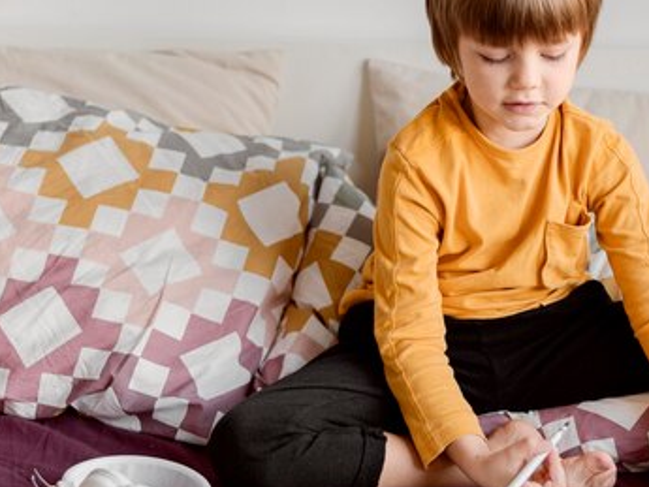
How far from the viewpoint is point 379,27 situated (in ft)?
6.89

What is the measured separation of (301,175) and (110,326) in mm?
335

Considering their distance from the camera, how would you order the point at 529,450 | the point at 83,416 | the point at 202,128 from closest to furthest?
1. the point at 529,450
2. the point at 83,416
3. the point at 202,128

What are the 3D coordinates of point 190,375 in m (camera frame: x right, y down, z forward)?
(-0.16, 0.16, 1.61)

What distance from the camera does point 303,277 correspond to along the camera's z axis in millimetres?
1721

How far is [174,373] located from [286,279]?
205 millimetres

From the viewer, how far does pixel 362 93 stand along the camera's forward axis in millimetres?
2022

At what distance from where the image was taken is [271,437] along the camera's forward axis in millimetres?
1433

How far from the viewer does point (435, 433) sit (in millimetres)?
1435

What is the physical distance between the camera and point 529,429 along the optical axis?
142 cm

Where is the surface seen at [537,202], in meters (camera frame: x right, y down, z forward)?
(0.25, -0.05, 1.56)

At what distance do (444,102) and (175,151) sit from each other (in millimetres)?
396

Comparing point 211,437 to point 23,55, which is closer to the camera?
point 211,437

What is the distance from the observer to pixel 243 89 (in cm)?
199

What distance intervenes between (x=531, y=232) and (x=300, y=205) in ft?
1.11

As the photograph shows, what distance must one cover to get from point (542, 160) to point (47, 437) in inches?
26.1

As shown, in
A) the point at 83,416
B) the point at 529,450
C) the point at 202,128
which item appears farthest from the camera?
the point at 202,128

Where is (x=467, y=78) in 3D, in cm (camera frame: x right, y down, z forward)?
(16, -18, 147)

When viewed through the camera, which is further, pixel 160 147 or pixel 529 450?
pixel 160 147

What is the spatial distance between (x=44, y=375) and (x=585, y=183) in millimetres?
680

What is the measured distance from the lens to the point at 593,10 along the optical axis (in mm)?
1437

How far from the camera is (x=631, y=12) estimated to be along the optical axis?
2.02 metres
